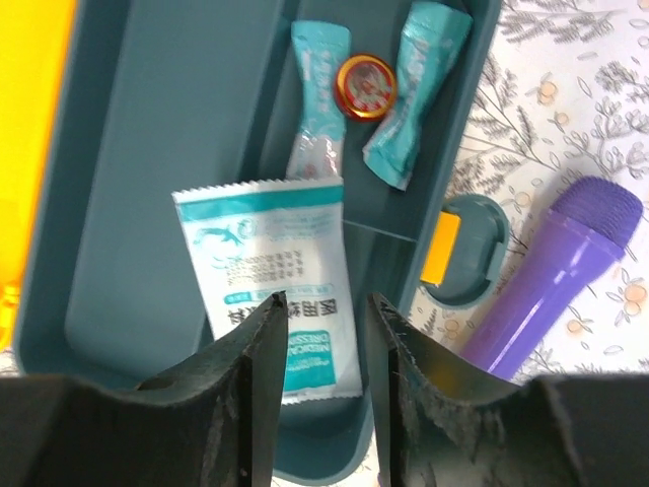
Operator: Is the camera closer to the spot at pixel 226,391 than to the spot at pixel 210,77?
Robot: yes
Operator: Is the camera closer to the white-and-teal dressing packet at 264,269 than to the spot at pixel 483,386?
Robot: no
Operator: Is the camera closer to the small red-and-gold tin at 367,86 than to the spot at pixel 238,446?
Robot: no
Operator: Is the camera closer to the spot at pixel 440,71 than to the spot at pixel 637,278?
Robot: yes
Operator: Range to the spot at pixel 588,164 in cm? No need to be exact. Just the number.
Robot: 27
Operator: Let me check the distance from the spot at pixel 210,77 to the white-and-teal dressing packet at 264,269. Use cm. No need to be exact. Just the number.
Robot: 9
